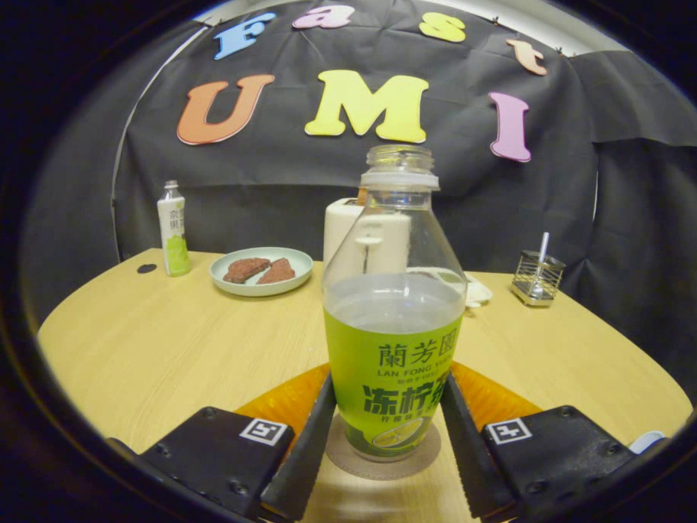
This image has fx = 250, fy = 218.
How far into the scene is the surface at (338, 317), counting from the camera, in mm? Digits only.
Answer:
97
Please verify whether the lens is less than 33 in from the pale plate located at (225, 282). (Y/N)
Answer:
Y
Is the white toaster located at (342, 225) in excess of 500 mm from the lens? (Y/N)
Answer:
N
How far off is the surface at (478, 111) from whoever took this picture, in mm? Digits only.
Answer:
515
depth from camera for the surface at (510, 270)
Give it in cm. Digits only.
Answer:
67.0
